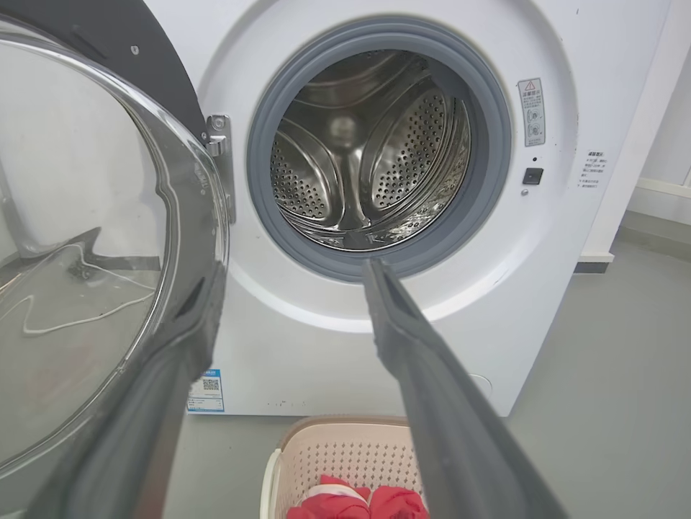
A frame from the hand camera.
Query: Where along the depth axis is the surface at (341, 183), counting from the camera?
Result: Close to 85 cm.
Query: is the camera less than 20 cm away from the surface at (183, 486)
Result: No.
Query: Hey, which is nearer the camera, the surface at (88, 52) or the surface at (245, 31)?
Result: Pretty sure it's the surface at (88, 52).
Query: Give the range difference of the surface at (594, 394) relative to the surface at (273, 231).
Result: Looks like 32 cm.
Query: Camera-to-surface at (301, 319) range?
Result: Estimated at 55 cm.
